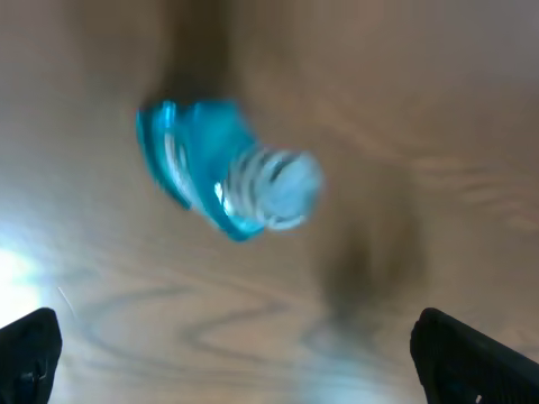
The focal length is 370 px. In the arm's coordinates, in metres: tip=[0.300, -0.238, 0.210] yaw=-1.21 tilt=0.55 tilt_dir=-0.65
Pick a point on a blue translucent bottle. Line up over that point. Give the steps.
Blue translucent bottle: pixel (252, 184)
Spot straight below the gripper: (100, 201)
Error right in the image ~ 0.056 m
Error up in the image ~ 0.027 m
Image right, in the arm's axes = (cos(yaw), sin(yaw)) = (cos(-1.21), sin(-1.21)) = (0.353, -0.936)
Image up, in the arm's axes = (-sin(yaw), cos(yaw)) = (0.936, 0.353)
Move = error right * image right + error up * image up = 0.056 * (0.353, -0.936) + 0.027 * (0.936, 0.353) = (0.045, -0.043) m
Target = tip + move = (0.300, -0.238) + (0.045, -0.043) = (0.345, -0.281) m
Length of the move = sqrt(0.045**2 + (-0.043)**2) = 0.062 m
Lined up before the move (within 0.02 m)? 0.062 >= 0.02, so no
